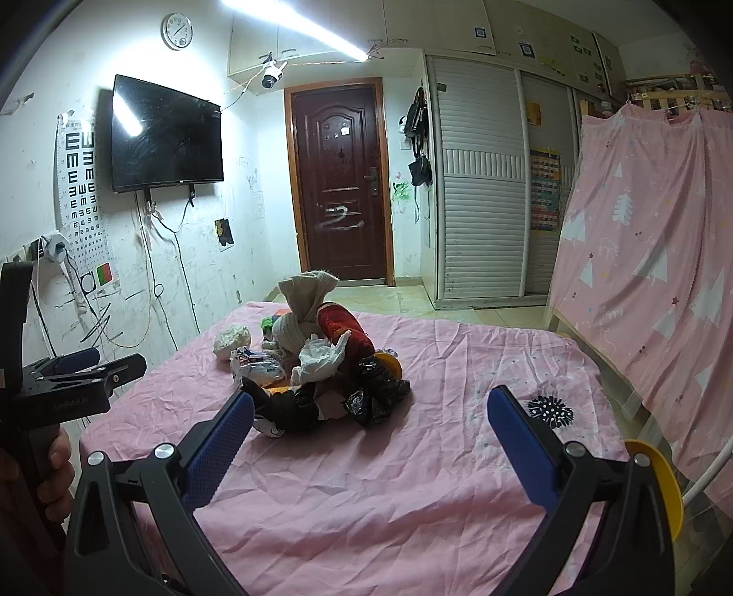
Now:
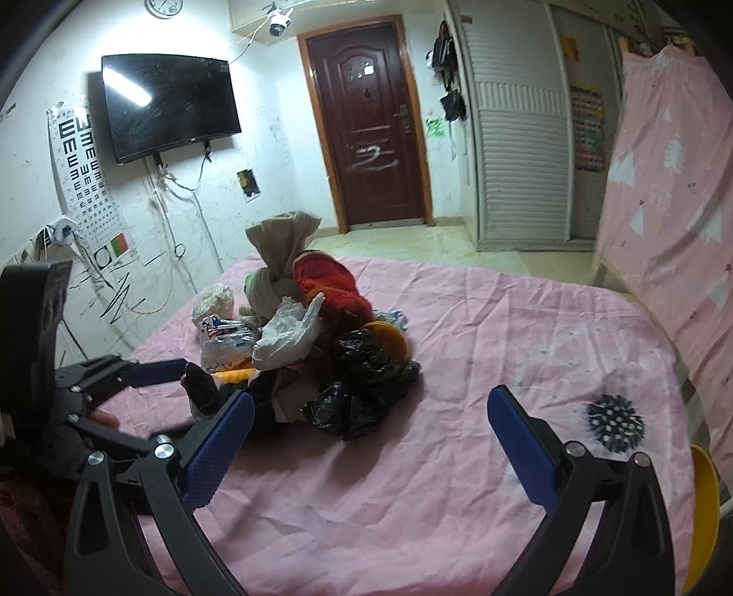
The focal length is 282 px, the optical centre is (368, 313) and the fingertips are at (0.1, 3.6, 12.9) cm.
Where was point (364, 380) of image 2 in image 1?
[378, 388]
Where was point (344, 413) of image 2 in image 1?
[368, 407]
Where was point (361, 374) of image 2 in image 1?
[376, 383]
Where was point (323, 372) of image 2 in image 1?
[347, 385]
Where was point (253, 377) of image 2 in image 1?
[295, 388]
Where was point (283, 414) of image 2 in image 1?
[322, 413]
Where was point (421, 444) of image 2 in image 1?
[417, 429]
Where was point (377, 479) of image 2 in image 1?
[392, 451]
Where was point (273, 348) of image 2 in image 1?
[318, 365]
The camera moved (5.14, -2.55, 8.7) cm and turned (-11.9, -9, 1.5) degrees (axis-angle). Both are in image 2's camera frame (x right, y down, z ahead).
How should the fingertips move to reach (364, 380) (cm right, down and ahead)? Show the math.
Same point in image 1: (378, 388)
Lens distortion: small
With the camera's turn undone = (378, 388) rotated by (11.9, 9, -1.5) degrees = (423, 328)
Disparity in x = 423 - 364 = 59 px
Pixels from centre = 423 - 368 = 55 px
Depth = (focal length * move right - pixels from centre * move ahead) / disparity = (282 * 5.14 - 55 * 8.7) / 59 = (1449.48 - 478.5) / 59 = 970.98 / 59 = 16.5 cm
Right of the camera = (x - centre x) * depth / focal length = (364 - 368) * 16.5 / 282 = -0.2 cm
Down from the camera = (y - centre y) * depth / focal length = (380 - 313) * 16.5 / 282 = 3.9 cm
From the fingertips = (right, down, depth) - fingertips = (-0.2, 3.9, 16.5) - (0.1, 3.6, 12.9) = (-0.3, 0.3, 3.6) cm
Between the fingers? no
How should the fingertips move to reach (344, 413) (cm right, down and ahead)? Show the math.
Same point in image 1: (368, 407)
Lens distortion: small
With the camera's turn undone = (368, 407) rotated by (11.9, 9, -1.5) degrees = (413, 345)
Disparity in x = 413 - 344 = 69 px
Pixels from centre = 413 - 368 = 45 px
Depth = (focal length * move right - pixels from centre * move ahead) / disparity = (282 * 5.14 - 45 * 8.7) / 69 = (1449.48 - 391.5) / 69 = 1057.98 / 69 = 15.3 cm
Right of the camera ≈ -1.4 cm
Down from the camera ≈ 5.7 cm
From the fingertips = (right, down, depth) - fingertips = (-1.4, 5.7, 15.3) - (0.1, 3.6, 12.9) = (-1.5, 2.1, 2.4) cm
Between the fingers? no
